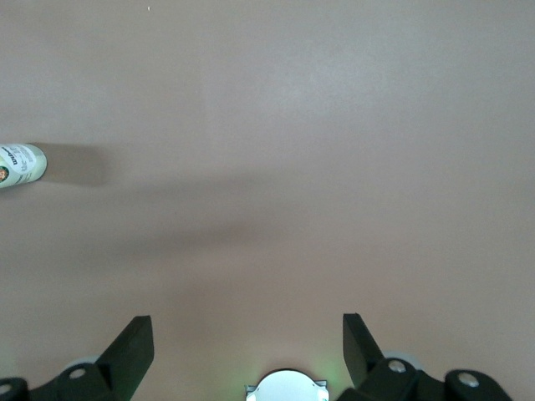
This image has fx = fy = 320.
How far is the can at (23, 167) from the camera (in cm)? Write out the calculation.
Actual span ~ 7.0 cm
Edges: (23, 144), (23, 183)
Span in pixels = 183 - 144 = 39 px
Depth = focal length * actual span / span in pixels = 320 * 7.0 / 39 = 57.4 cm
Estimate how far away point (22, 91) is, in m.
0.590
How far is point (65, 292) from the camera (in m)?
0.685
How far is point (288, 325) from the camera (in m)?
0.699
